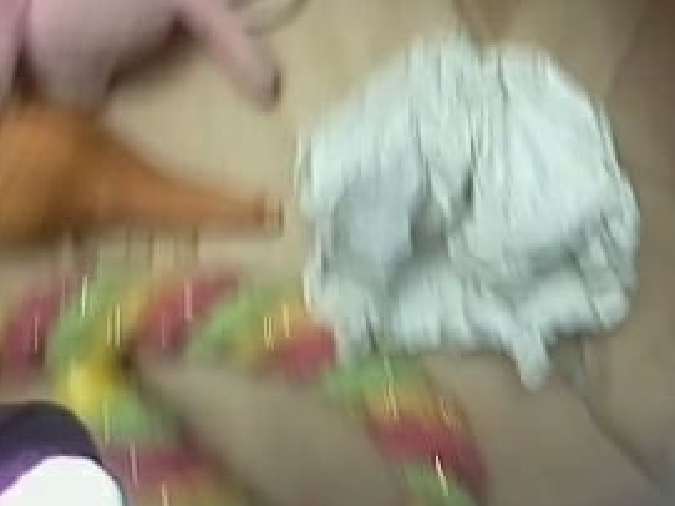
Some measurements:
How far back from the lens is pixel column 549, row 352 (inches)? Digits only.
7.3
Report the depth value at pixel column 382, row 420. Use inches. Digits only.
7.2
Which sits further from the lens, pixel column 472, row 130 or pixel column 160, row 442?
pixel column 160, row 442
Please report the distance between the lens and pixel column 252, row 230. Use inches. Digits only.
7.6
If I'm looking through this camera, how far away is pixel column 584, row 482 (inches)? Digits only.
7.2
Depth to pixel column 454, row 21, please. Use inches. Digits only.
7.5
